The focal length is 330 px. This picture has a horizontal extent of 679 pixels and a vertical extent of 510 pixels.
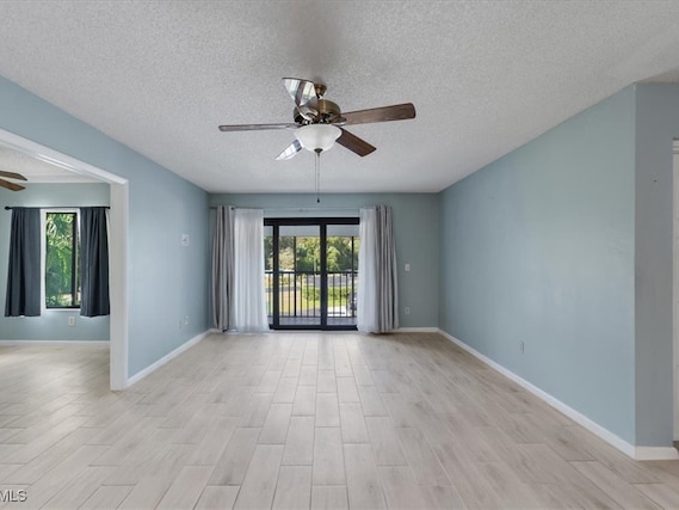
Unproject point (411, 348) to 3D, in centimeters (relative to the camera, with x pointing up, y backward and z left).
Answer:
(-138, -495, -105)

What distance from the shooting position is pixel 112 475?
1.96m

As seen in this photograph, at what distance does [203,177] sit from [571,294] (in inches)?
179

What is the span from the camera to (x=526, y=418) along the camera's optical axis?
2807 millimetres

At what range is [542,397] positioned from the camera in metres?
3.19

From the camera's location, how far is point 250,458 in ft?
7.15

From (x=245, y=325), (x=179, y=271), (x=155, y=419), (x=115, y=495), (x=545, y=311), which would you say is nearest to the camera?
(x=115, y=495)

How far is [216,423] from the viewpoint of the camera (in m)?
2.63

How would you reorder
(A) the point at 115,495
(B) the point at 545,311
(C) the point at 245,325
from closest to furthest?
1. (A) the point at 115,495
2. (B) the point at 545,311
3. (C) the point at 245,325

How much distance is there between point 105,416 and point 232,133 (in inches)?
106

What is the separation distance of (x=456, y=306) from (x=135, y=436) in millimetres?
4440

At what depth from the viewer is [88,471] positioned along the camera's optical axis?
2001mm

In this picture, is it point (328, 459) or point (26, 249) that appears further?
point (26, 249)

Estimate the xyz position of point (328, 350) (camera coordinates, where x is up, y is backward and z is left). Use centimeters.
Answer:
(-139, -480, 17)

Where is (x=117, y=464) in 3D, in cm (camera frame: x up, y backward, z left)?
(-135, -208, 144)

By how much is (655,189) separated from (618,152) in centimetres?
34

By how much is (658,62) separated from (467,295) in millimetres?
3322

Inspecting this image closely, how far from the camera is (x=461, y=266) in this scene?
5.10m

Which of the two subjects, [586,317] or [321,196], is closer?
[586,317]

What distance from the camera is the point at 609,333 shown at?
2492 mm

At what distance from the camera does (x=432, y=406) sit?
3.00 meters

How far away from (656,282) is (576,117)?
1.39 meters
